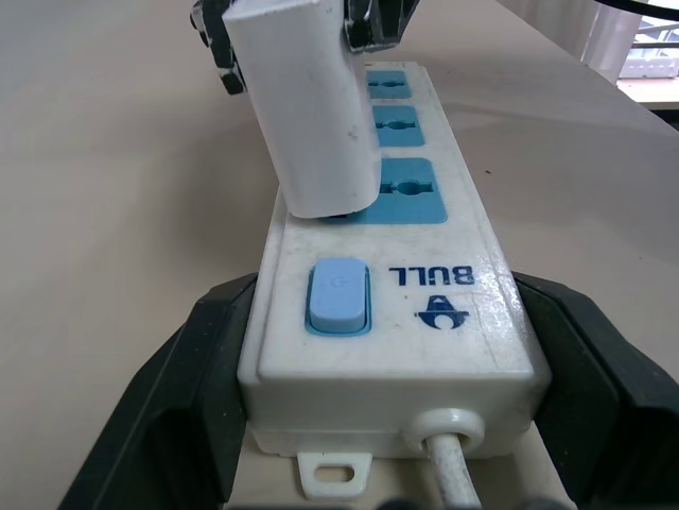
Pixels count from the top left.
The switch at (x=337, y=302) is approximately 0.011 meters in width.
